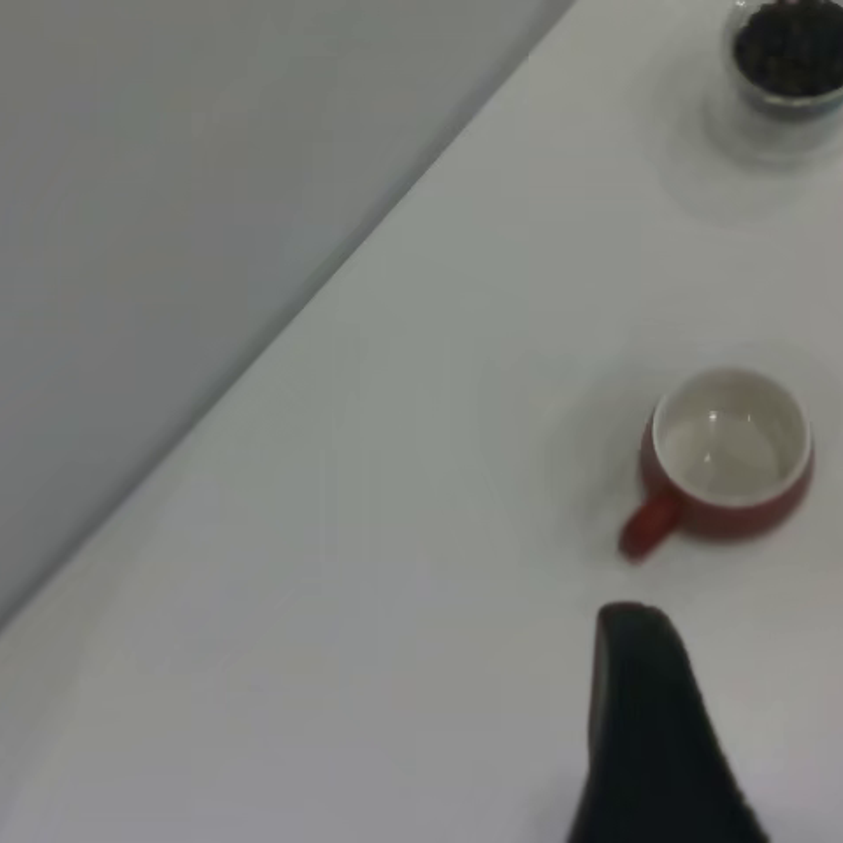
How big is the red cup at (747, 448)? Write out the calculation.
True size ≈ 9.0 cm
Endpoints: (643, 472), (811, 434)
Size in pixels = √((811 - 643)² + (472 - 434)²) = 172 px
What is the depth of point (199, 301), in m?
0.653
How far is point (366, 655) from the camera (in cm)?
66.5
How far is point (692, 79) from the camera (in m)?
0.744
